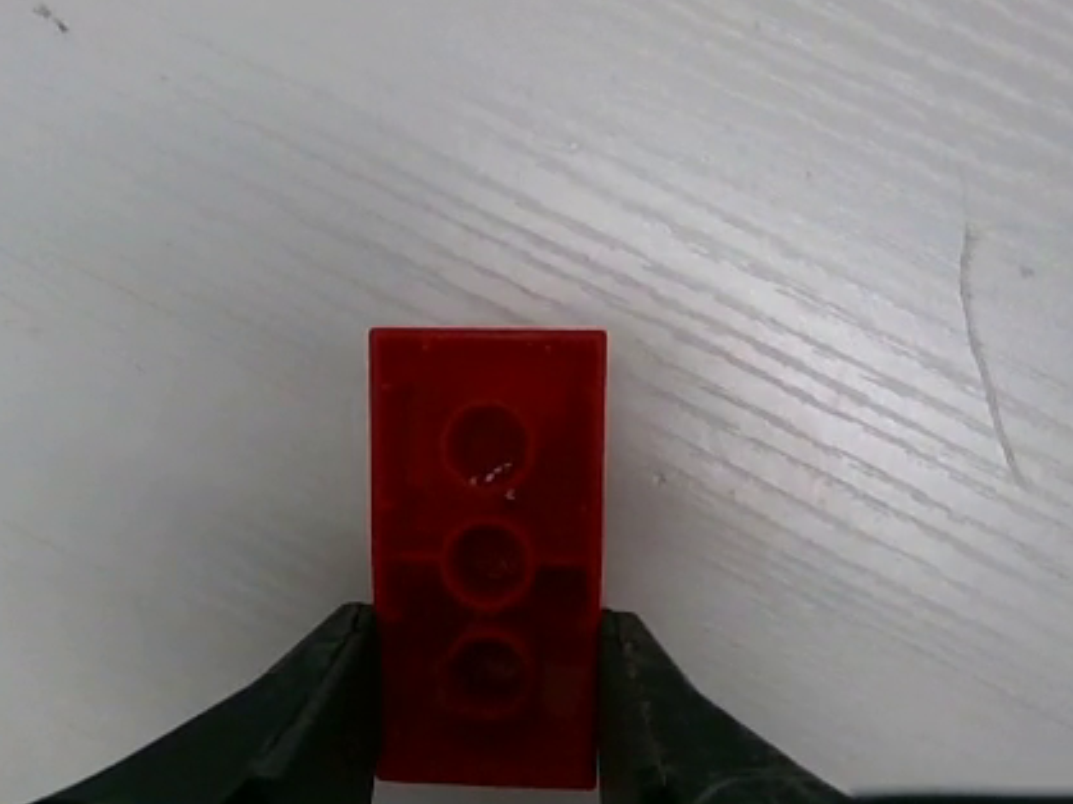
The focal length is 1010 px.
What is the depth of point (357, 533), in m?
0.162
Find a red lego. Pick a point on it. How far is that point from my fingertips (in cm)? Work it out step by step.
Where the fingertips would meet: at (490, 632), depth ≈ 14.9 cm
Red lego: at (485, 418), depth ≈ 13.2 cm
Forward = object depth - fingertip depth = 13.2 - 14.9 = -1.7 cm
Right of the fingertips ≈ 0.0 cm
Down from the fingertips ≈ -3.0 cm
Straight-line distance = √(forward² + right² + down²) = √((-1.7)² + 0.0² + (-3.0)²) = 3.4 cm
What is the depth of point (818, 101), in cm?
14.9
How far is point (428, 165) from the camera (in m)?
0.154
